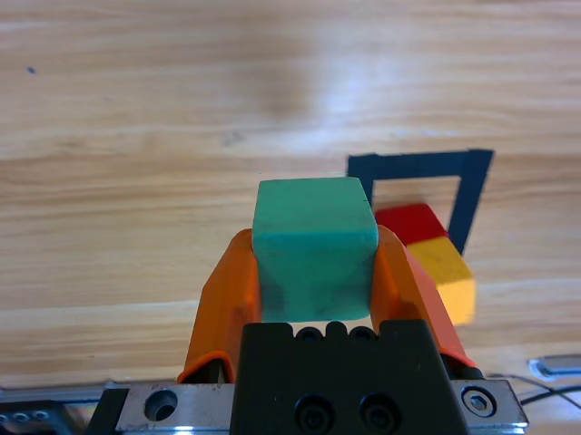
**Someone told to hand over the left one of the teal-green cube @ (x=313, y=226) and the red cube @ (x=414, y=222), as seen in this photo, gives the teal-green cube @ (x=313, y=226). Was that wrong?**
No.

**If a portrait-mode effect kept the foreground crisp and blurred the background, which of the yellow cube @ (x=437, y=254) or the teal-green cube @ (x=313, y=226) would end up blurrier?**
The yellow cube.

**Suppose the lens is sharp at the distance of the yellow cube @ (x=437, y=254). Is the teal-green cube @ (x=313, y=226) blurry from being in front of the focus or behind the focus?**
In front of the focus.

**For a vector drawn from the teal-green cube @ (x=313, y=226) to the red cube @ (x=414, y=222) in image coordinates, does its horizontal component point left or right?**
Right.

